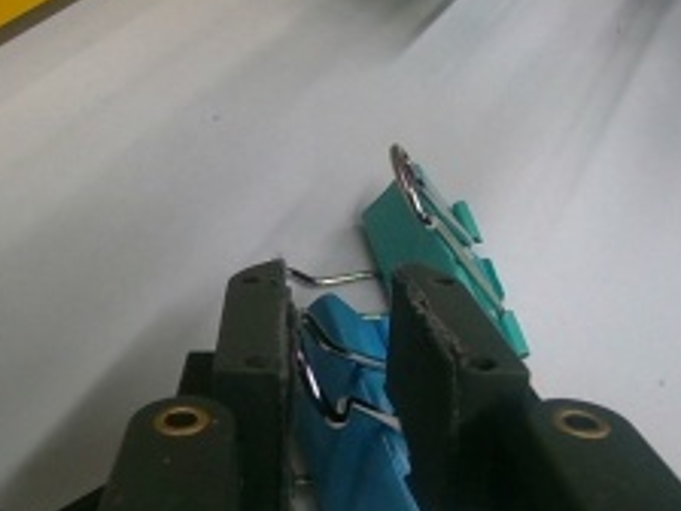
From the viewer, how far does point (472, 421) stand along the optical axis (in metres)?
0.075

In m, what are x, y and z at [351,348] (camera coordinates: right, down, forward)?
(0.001, 0.014, 0.098)

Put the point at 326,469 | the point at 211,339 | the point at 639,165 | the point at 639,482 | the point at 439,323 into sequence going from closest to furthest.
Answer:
the point at 639,482 < the point at 439,323 < the point at 326,469 < the point at 211,339 < the point at 639,165

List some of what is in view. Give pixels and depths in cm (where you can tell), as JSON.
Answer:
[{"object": "blue binder clip", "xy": [345, 427], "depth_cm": 9.5}, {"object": "teal binder clip", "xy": [430, 257]}]

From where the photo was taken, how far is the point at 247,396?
2.87 inches

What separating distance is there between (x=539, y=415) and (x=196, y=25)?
0.524ft

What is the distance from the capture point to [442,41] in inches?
8.70

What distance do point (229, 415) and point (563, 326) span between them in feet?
0.376

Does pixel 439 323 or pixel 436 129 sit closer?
pixel 439 323

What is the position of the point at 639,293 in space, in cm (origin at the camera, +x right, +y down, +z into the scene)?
(7.7, 1.0, 17.8)

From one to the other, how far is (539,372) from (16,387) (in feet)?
0.365

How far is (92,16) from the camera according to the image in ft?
0.600

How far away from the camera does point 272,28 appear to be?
201mm

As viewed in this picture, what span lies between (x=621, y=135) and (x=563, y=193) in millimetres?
40

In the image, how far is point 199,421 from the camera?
6.8 cm

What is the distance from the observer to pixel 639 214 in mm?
196

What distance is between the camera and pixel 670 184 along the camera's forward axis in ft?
0.684

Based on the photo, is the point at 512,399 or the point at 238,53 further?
the point at 238,53
